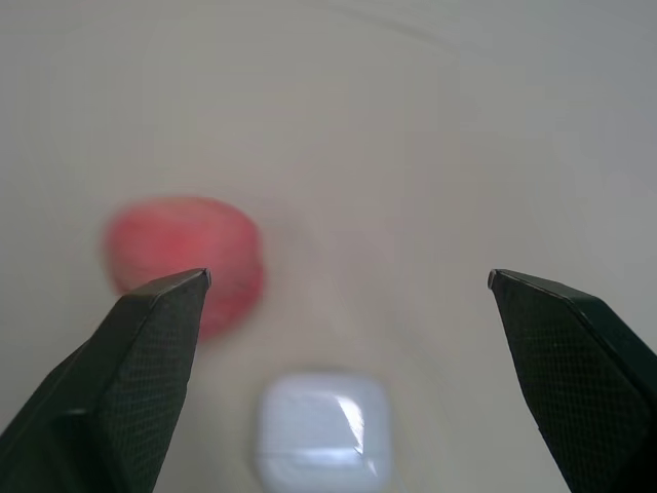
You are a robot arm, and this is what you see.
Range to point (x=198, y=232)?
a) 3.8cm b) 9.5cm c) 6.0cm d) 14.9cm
d)
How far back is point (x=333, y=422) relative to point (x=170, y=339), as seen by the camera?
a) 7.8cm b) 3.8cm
a)
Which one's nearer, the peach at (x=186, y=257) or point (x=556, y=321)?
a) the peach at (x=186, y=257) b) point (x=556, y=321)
b)
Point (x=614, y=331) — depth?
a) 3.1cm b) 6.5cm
b)
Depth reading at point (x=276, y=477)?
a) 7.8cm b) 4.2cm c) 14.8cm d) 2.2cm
c)
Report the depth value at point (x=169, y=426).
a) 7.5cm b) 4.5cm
a)
